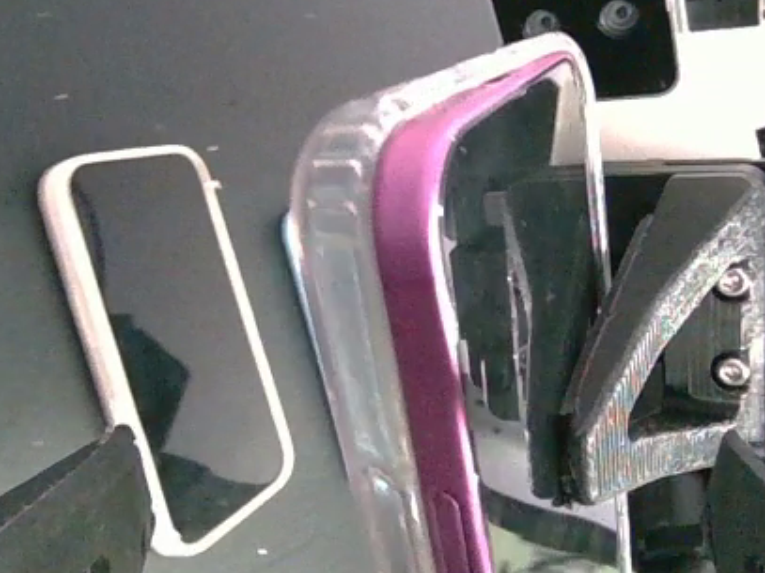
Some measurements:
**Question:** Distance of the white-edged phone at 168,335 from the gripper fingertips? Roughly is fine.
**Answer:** Around 211 mm to the white-edged phone at 168,335.

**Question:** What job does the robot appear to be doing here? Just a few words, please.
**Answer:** Picking up or handling phones

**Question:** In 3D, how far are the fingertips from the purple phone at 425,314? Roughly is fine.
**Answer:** About 33 mm straight-line.

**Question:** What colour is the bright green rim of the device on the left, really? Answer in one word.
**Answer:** White

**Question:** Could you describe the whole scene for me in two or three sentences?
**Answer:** Two phone-like devices are seen up close over a dark surface. One has a pale rim and lies on the left, while a purple-edged one in a clear case is next to a black gripper-like part on the right. Screws and other hardware can be seen around the right side.

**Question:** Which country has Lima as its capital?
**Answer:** Peru

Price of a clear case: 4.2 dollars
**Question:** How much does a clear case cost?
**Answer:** 4.2 dollars

